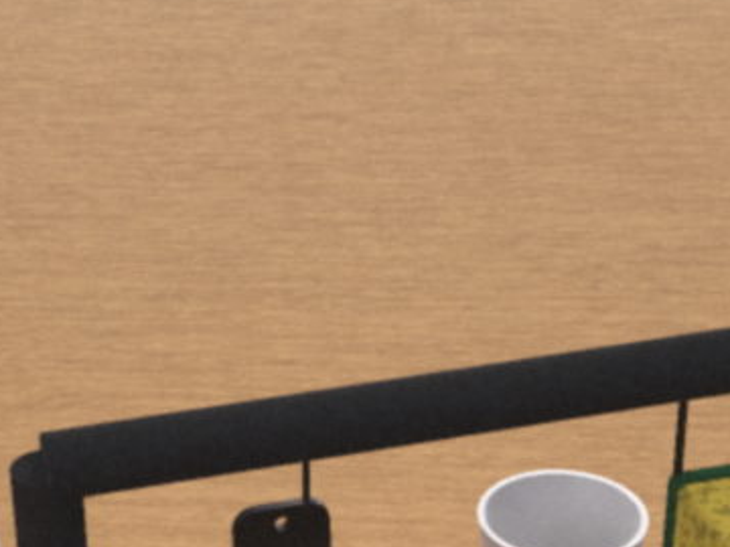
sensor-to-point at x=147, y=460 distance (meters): 0.518
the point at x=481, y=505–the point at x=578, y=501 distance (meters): 0.061
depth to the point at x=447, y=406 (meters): 0.540
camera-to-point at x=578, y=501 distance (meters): 1.074
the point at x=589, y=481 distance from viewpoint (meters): 1.068
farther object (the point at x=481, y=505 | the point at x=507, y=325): point at x=507, y=325
